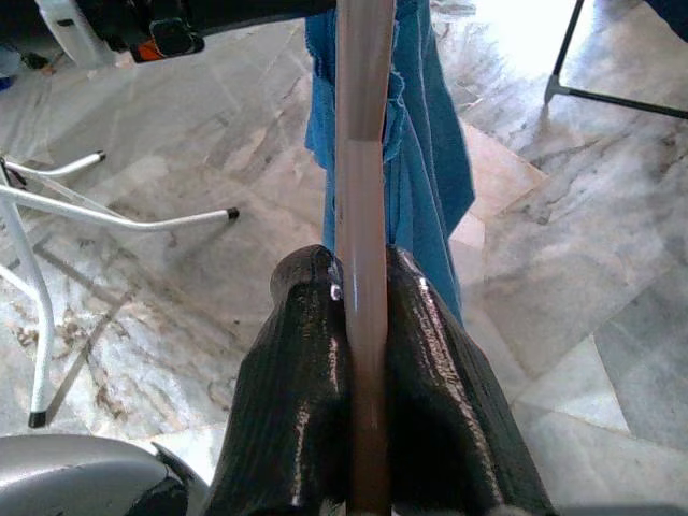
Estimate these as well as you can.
Q1. How far is the spot at (146, 318) from me, looking through this camera, in centimeters? A rough figure will do.
A1. 97

Q2. How far is the spot at (29, 310) from me, looking through this camera, in centimeters? A rough figure will do.
A2. 104

Q3. How far is the spot at (94, 234) from me, looking through this camera, in centimeters? A rough figure will do.
A3. 114

Q4. How far is the spot at (475, 230) from me, looking through this camera, in centimeters? A rough figure will do.
A4. 95

Q5. How far is the spot at (111, 457) from me, looking through this camera, in centimeters? A rough figure will do.
A5. 37

Q6. How far is the spot at (124, 247) from me, looking through this camera, in centimeters? A rough figure will do.
A6. 110

Q7. Estimate the camera's range to the spot at (656, 165). Measure in centimeters. A rough figure will do.
A7. 97

Q8. Not the pixel distance, the real one: how far is the spot at (475, 230) from the spot at (111, 457), in centimeters? A rough figure will do.
A8. 79

